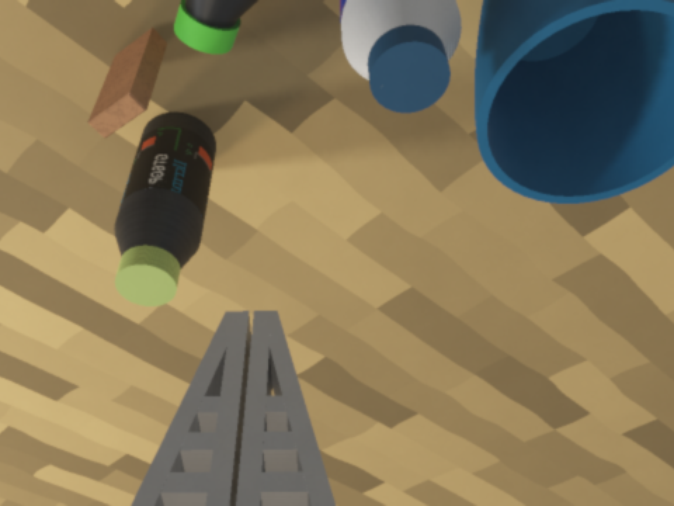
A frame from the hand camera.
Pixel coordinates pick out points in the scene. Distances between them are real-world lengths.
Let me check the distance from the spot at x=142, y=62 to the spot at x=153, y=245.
About 9.1 cm.
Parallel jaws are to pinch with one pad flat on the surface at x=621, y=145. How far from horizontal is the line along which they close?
About 9°.
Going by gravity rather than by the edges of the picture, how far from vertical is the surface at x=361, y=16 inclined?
About 27°.
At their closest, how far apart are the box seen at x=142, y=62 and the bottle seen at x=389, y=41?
About 9.8 cm.
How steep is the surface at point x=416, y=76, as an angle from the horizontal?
About 0°.
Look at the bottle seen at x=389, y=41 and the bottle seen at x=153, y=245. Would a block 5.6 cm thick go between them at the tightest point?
Yes.
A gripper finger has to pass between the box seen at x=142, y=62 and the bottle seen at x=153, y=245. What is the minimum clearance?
About 3.1 cm.
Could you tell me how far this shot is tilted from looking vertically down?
About 45°.
